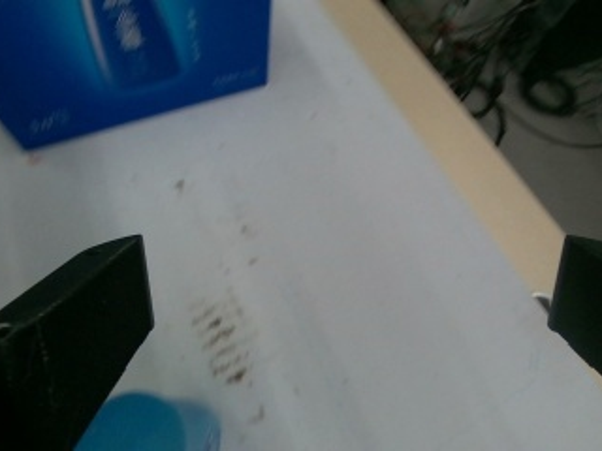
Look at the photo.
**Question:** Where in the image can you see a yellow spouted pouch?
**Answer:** No yellow spouted pouch in view

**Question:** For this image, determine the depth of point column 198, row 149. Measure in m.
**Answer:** 0.402

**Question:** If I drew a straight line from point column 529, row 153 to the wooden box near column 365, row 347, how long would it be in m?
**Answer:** Not in this picture

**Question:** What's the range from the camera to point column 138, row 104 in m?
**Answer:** 0.392

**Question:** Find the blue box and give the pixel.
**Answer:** column 130, row 57

